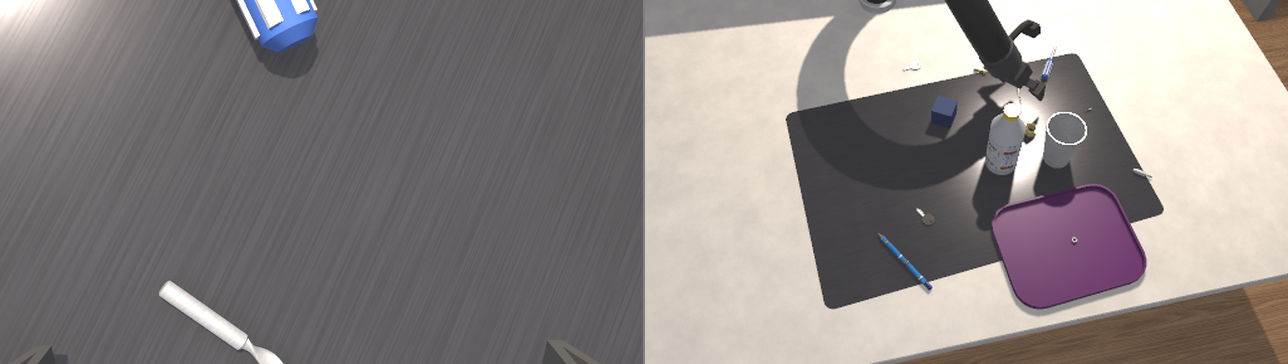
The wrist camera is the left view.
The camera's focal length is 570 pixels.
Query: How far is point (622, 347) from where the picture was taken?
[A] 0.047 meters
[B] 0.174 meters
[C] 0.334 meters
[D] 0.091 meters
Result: B
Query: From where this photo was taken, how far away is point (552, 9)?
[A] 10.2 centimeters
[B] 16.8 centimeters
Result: B
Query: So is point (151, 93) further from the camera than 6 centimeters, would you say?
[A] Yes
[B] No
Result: A
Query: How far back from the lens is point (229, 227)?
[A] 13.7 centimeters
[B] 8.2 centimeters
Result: A
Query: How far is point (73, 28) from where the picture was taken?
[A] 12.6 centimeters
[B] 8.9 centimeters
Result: A
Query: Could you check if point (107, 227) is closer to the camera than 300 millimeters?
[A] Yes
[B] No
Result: A
